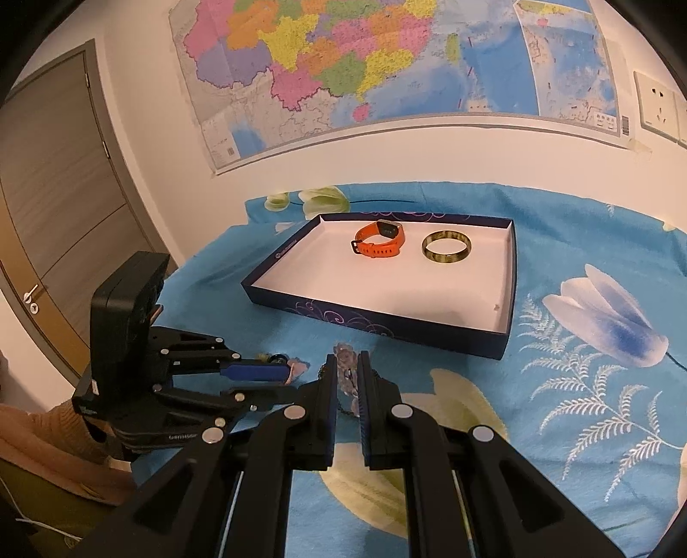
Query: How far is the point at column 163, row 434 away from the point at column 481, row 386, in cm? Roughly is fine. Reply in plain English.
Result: The vector from the point at column 163, row 434 to the point at column 481, row 386 has a length of 21cm.
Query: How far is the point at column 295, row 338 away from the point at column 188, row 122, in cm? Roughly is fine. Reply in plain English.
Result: The vector from the point at column 295, row 338 to the point at column 188, row 122 has a length of 76cm.
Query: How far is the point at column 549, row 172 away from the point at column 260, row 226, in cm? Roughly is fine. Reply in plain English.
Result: The vector from the point at column 549, row 172 to the point at column 260, row 226 has a length of 56cm.
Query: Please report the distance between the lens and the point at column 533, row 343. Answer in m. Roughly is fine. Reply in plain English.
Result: The point at column 533, row 343 lies at roughly 0.18m from the camera.
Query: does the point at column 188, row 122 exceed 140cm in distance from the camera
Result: No.
